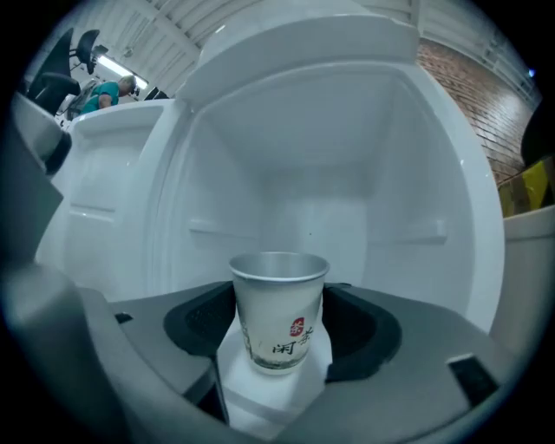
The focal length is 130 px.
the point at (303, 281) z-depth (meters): 0.062
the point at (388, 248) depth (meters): 0.153
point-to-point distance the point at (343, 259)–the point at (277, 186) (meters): 0.179
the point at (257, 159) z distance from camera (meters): 0.215
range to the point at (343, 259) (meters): 0.194
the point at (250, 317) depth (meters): 0.067
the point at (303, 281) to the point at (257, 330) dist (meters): 0.046
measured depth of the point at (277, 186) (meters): 0.252
